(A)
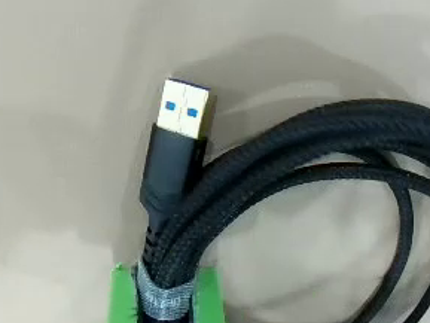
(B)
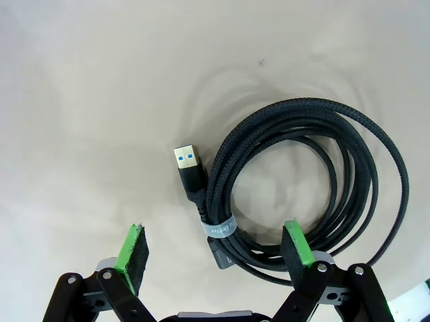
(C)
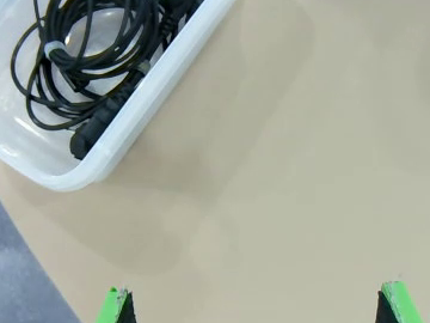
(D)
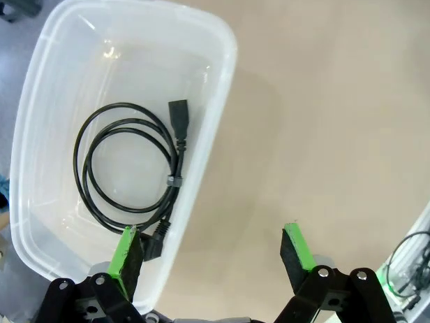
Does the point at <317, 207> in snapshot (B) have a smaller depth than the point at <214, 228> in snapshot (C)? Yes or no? Yes.
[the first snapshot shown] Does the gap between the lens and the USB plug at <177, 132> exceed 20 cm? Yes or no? No.
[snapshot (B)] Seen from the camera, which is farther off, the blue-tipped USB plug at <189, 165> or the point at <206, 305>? The point at <206, 305>.
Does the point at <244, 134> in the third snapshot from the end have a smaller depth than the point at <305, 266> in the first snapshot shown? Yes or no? Yes.
